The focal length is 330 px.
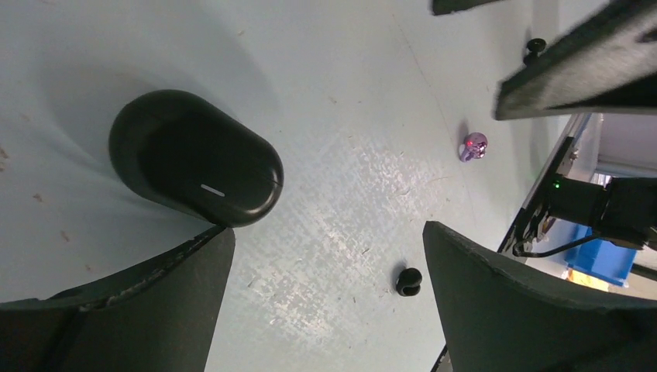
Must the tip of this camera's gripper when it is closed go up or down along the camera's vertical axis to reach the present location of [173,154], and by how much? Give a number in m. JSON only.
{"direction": "up", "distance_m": 0.029}

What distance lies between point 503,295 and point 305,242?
0.12 metres

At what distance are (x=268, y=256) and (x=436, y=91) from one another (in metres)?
0.17

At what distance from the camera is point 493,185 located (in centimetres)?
36.8

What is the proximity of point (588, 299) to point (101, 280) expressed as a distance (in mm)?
111

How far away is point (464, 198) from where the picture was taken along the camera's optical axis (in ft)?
1.06

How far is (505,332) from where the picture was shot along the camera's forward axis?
0.08 m

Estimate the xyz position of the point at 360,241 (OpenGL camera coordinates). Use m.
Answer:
(0.020, -0.037, -0.225)

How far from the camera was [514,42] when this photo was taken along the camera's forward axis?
309mm

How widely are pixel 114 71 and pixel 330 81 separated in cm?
9.7

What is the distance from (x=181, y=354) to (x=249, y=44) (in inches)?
4.58

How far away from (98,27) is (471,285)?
138 mm

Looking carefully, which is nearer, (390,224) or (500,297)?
(500,297)

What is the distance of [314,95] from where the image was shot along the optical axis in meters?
0.17

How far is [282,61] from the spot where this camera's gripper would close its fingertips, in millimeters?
78

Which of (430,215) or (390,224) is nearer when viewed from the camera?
(390,224)

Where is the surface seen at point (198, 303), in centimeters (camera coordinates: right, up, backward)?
(-4.5, -3.9, -11.2)

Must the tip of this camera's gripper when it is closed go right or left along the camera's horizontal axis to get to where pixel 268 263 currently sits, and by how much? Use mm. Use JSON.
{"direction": "left", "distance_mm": 31}

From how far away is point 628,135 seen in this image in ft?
2.27

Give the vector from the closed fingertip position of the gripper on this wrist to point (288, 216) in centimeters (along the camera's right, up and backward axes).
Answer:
(-2.1, 0.3, -2.7)

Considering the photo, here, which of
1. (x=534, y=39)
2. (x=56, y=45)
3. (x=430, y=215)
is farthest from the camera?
(x=534, y=39)

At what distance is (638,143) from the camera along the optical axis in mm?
693

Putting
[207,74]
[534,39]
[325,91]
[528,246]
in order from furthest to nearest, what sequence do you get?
[528,246], [534,39], [325,91], [207,74]

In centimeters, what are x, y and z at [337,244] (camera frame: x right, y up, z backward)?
(0.4, -3.6, -21.0)

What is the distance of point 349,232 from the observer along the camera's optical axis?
0.21 meters

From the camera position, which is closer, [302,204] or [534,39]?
[302,204]

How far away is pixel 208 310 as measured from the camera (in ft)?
0.39
